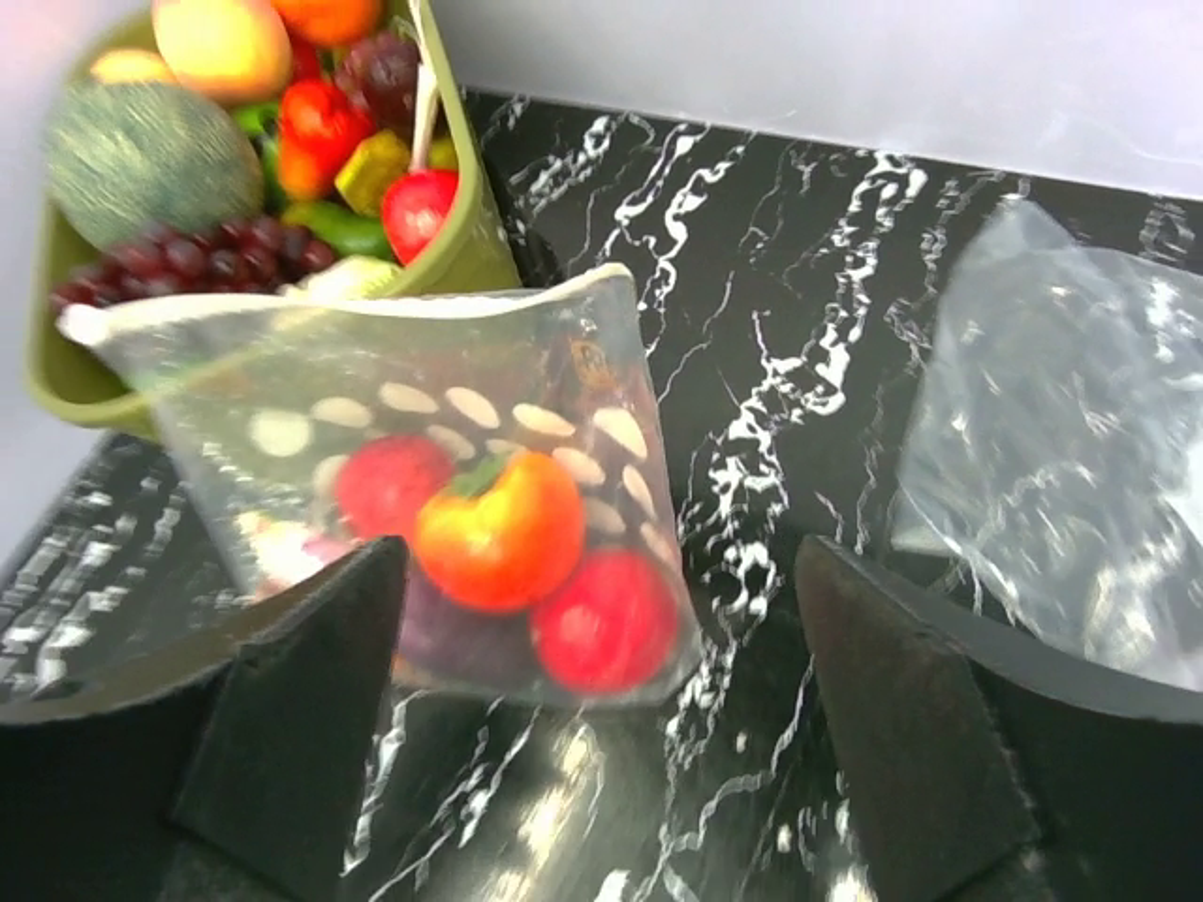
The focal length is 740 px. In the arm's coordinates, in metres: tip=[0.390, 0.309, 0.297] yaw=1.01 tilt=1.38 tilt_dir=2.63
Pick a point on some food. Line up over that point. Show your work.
Food: at (604, 634)
Going straight down, the gripper lands at: (746, 741)
Error right in the picture ≈ -0.058 m
Error up in the picture ≈ 0.043 m
Picture right, in the arm's axes = (cos(yaw), sin(yaw)) = (cos(1.01), sin(1.01)) = (0.532, 0.847)
Picture up, in the arm's axes = (-sin(yaw), cos(yaw)) = (-0.847, 0.532)
Move = error right · picture right + error up · picture up = -0.058 · (0.532, 0.847) + 0.043 · (-0.847, 0.532) = (-0.067, -0.026) m
Goal = tip + move = (0.390, 0.309) + (-0.067, -0.026) = (0.323, 0.283) m
Distance to move = √((-0.067)² + (-0.026)²) = 0.072 m
Lined up before the move (within 0.02 m)? 0.072 ≥ 0.02, so no
